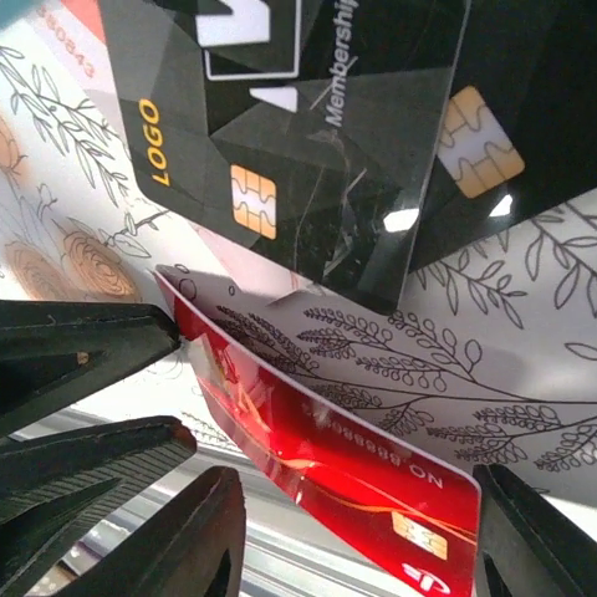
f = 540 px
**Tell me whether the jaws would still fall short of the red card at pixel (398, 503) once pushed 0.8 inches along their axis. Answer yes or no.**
No.

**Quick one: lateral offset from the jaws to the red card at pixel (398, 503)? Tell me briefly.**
Best guess: 0.3 inches to the right.

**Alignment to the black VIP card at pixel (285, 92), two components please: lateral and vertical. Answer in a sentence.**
Shift it 0.4 inches to the left and 2.6 inches up.

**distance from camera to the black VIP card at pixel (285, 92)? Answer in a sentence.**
Its depth is about 2.7 inches.

